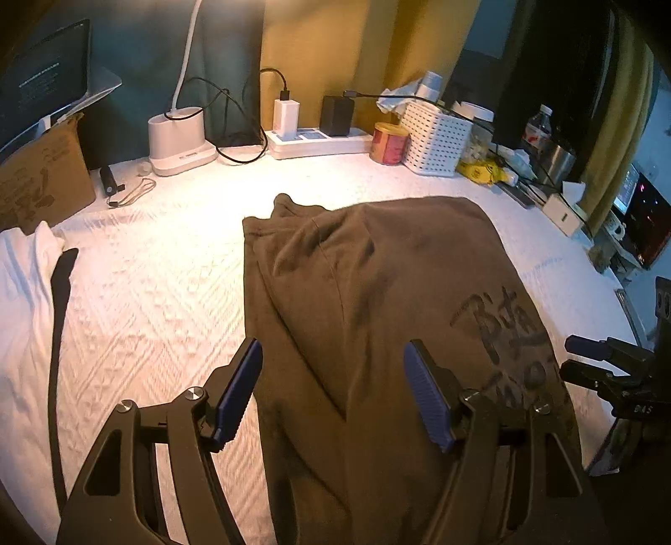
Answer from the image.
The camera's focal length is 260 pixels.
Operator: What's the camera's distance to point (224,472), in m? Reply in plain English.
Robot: Measured from the camera, point (224,472) is 0.107 m away.
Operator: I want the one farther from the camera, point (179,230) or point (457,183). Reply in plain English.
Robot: Between point (457,183) and point (179,230), the one that lies farther from the camera is point (457,183).
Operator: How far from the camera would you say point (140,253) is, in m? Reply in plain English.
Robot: Point (140,253) appears at a camera distance of 0.191 m.
